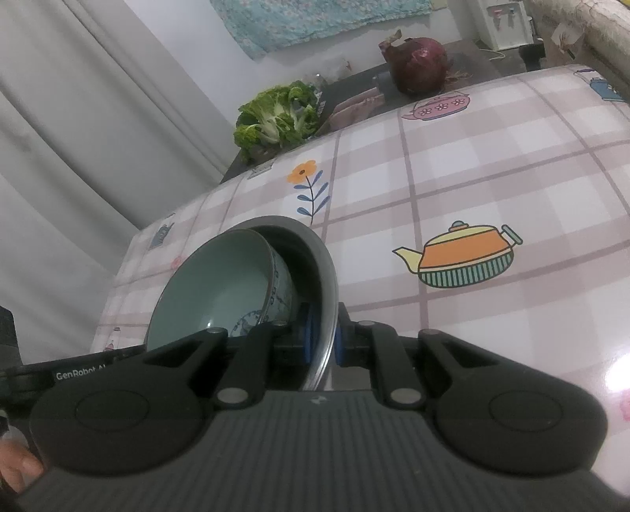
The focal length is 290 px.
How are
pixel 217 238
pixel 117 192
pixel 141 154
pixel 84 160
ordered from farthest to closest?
pixel 141 154 → pixel 117 192 → pixel 84 160 → pixel 217 238

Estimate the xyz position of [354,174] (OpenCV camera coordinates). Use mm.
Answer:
(32, -60, 260)

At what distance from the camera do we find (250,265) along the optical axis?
7.56 inches

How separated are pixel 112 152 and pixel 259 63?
1.134 m

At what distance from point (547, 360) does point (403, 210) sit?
0.459ft

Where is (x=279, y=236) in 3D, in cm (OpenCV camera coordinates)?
(-2.4, -0.2, 17.5)

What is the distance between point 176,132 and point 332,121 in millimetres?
1340

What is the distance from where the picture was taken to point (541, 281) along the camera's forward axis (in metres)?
0.121

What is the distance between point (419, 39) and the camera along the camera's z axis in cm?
33.3

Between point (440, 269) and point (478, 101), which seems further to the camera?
point (478, 101)

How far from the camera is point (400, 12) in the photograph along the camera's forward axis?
49.65 inches

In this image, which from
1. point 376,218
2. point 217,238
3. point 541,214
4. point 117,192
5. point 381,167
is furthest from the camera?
point 117,192

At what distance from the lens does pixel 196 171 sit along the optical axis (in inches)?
62.12

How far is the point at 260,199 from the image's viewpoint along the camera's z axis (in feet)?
1.057

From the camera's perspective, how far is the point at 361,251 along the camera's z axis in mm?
202

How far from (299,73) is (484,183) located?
1.908 meters

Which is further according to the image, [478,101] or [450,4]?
[450,4]

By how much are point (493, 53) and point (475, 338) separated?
166.9 cm

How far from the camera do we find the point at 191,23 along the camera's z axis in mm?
1258

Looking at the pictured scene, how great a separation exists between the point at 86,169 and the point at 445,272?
1.428 m

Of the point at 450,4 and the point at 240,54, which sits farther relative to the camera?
the point at 240,54

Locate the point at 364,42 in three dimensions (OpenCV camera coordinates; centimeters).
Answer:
(27.1, -120.8, 148.5)

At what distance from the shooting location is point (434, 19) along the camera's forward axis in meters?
1.261
